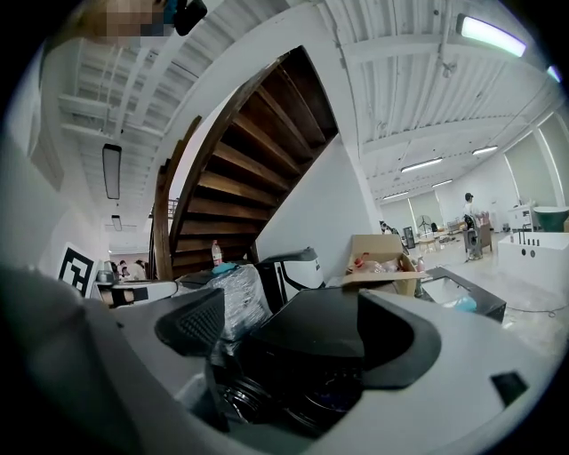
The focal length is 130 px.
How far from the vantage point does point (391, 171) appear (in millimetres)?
2915

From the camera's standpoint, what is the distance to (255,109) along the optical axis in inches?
32.91

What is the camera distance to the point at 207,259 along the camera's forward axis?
168.6 centimetres

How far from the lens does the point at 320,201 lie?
1715 mm

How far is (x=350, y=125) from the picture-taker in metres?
1.264

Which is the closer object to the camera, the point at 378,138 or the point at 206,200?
the point at 206,200

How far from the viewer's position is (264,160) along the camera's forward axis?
51.53 inches

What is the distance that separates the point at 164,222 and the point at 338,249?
80.41 inches

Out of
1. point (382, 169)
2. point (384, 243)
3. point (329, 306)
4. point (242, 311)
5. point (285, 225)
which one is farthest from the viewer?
point (382, 169)

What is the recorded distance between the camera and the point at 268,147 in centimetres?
112.0

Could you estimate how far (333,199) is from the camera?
164.8 cm

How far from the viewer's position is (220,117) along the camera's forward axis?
2.458 feet

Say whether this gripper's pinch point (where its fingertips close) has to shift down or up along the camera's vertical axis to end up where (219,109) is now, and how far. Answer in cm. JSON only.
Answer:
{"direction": "up", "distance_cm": 96.9}

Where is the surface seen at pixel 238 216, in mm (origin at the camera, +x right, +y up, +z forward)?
(-576, 116, 1512)

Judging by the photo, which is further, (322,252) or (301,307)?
(322,252)

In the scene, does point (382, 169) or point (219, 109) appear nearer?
point (219, 109)

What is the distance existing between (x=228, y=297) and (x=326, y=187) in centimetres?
159.6

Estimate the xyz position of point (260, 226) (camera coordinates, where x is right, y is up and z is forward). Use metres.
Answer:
(-0.421, 0.003, 2.054)

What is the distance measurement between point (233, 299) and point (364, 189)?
185.4cm

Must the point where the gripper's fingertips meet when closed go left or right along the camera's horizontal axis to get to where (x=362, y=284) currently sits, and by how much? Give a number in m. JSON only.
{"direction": "right", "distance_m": 0.440}

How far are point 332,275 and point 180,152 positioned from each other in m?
2.154

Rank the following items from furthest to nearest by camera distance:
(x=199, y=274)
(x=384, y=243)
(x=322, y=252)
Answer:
1. (x=322, y=252)
2. (x=384, y=243)
3. (x=199, y=274)

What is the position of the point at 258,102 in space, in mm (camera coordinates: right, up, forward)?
(-222, 922, 780)

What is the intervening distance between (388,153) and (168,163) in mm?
3630

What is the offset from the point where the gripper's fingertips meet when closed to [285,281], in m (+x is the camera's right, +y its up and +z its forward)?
(-0.016, -0.502, 1.194)

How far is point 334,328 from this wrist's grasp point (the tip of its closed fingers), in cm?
44.8

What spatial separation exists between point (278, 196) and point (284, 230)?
49.8 centimetres
